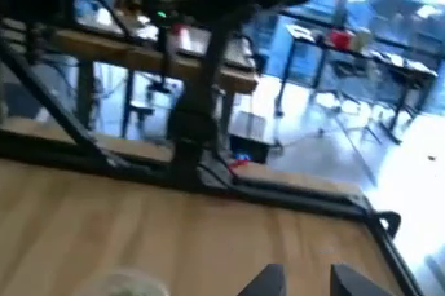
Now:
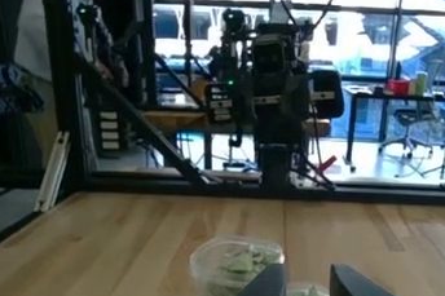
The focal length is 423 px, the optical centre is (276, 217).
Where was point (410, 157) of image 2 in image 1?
[339, 110]
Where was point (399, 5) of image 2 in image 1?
out of view
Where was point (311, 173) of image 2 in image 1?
[219, 169]
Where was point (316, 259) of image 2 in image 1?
[205, 280]
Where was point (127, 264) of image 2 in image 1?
[9, 272]
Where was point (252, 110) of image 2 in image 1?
moved
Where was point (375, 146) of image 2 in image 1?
[307, 92]
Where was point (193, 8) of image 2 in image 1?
out of view
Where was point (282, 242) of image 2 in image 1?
[177, 253]
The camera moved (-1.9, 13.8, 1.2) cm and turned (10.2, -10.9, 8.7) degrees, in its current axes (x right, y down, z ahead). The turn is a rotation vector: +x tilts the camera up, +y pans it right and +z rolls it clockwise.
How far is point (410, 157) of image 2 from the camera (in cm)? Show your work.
Same point in image 1: (339, 110)
Lens distortion: small
Corrected for the turn = (339, 110) rotated by (-10.2, 10.9, -8.7) degrees = (409, 170)
Parallax in y = 170 - 157 = 13 px
Pixels from centre = 170 - 217 = -47 px
Depth = (focal length · move down - pixels from centre · move ahead) / parallax = (423 · 13.8 - (-47) · 1.2) / 13 = (5837.4 - (-56.4)) / 13 = 5893.8 / 13 = 453.4 cm
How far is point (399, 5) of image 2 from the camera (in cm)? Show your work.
Same point in image 1: out of view, so can't triangulate
Estimated depth ≈ 420.0 cm
